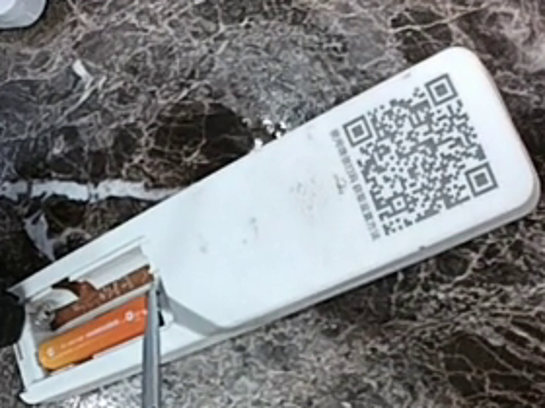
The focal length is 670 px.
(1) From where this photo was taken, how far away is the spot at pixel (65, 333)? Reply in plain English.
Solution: Close to 6.8 inches.
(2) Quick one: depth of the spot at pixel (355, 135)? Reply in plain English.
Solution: The camera is 5.5 inches from the spot at pixel (355, 135).
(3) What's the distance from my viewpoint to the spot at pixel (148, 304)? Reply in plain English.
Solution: Roughly 6.1 inches.
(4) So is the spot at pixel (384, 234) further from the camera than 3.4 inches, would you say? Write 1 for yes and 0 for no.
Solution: 1
